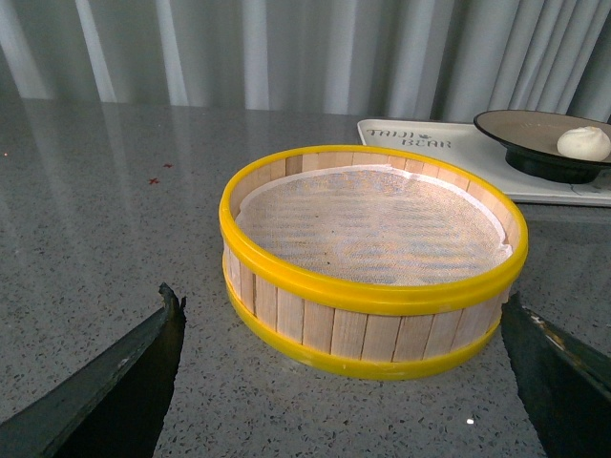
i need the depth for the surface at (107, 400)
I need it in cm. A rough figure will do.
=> 7 cm
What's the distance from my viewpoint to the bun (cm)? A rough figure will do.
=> 46 cm
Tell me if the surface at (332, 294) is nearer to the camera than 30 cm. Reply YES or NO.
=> YES
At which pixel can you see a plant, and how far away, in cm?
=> No plant in view, so I can't say.
